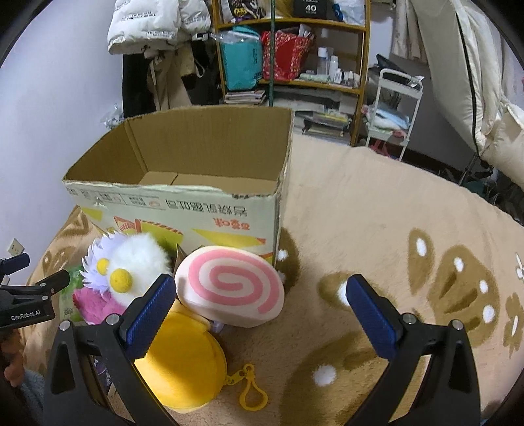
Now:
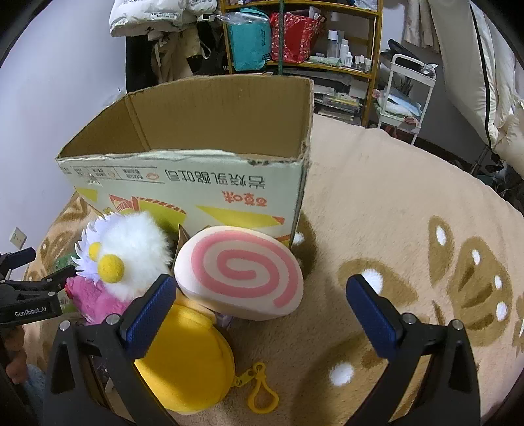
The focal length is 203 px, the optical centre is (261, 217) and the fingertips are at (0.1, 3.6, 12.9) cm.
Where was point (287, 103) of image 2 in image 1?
[271, 132]
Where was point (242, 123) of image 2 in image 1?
[233, 149]
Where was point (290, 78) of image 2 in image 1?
[273, 109]
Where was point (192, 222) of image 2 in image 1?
[188, 242]
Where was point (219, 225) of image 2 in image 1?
[211, 245]
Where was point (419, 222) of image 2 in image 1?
[398, 235]
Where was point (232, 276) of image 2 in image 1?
[223, 288]
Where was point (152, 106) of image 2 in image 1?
[149, 132]
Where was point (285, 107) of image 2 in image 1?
[269, 136]
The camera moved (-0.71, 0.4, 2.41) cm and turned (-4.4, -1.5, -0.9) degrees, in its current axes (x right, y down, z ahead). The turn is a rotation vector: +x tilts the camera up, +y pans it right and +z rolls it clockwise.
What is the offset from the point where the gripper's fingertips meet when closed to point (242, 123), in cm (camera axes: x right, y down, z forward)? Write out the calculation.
In image 1: (233, 149)
Lens distortion: small
Corrected for the turn = (233, 149) rotated by (4.4, 1.5, 0.9) degrees = (239, 131)
Disparity in y = 131 - 123 = 8 px, too small to triangulate
Depth ≈ 22.2 cm
Right of the camera ≈ -2.2 cm
Down from the camera ≈ -11.2 cm
Offset = (right, down, depth) - fingertips = (-2.2, -11.2, 22.2) - (0.1, 3.6, 12.9) = (-2.3, -14.8, 9.3) cm
Between the fingers? no
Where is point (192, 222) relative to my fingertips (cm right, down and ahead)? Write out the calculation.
In image 1: (188, 242)
Lens distortion: small
Corrected for the turn = (188, 242) rotated by (4.4, 1.5, 0.9) degrees = (194, 225)
Disparity in y = 225 - 222 = 3 px, too small to triangulate
Depth ≈ 15.1 cm
Right of the camera ≈ -5.4 cm
Down from the camera ≈ 0.4 cm
Offset = (right, down, depth) - fingertips = (-5.4, 0.4, 15.1) - (0.1, 3.6, 12.9) = (-5.5, -3.2, 2.2) cm
Between the fingers? no
